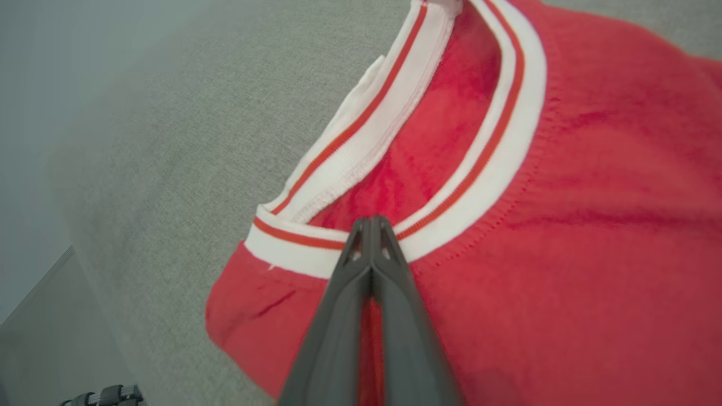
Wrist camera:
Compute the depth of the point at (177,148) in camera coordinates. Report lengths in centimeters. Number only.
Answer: 20.1
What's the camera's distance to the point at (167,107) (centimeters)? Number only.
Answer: 23.5
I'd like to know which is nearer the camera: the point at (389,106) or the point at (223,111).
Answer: point at (389,106)
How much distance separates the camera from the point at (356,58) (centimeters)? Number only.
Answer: 18.7
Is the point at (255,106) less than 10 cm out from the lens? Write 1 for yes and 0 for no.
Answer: 0
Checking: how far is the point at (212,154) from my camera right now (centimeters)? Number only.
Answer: 18.3
